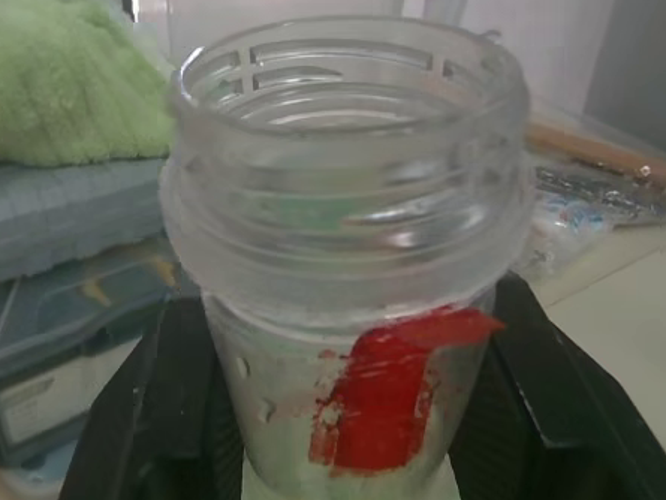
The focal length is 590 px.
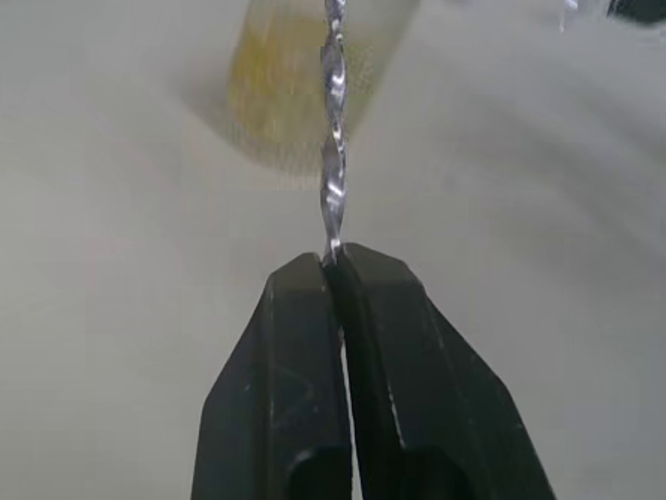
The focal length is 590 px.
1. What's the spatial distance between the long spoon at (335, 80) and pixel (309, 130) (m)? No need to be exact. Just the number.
0.15
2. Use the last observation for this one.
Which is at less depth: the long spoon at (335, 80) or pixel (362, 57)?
long spoon at (335, 80)
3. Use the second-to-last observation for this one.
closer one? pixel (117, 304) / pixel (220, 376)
pixel (220, 376)
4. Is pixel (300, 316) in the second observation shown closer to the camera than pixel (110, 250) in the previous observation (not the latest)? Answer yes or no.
Yes
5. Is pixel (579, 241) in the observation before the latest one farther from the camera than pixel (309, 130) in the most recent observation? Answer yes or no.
Yes
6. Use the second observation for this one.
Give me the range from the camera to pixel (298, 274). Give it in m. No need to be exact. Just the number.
0.08
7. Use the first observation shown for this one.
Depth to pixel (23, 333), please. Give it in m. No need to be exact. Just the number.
0.26
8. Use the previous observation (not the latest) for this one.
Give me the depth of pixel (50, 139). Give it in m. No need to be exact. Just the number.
0.28
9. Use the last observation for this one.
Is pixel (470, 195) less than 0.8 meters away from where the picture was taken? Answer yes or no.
Yes
